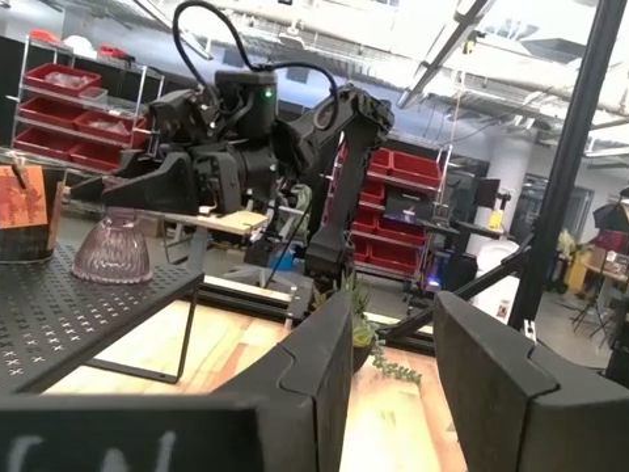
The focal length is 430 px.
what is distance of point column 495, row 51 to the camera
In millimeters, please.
About 4047 mm.

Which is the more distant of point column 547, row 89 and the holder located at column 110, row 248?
Point column 547, row 89.

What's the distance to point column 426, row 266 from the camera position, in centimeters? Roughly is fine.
About 362 cm.

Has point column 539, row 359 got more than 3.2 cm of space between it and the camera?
Yes.

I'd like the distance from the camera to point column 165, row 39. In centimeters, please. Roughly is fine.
About 475 cm.

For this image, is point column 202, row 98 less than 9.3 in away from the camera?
No.

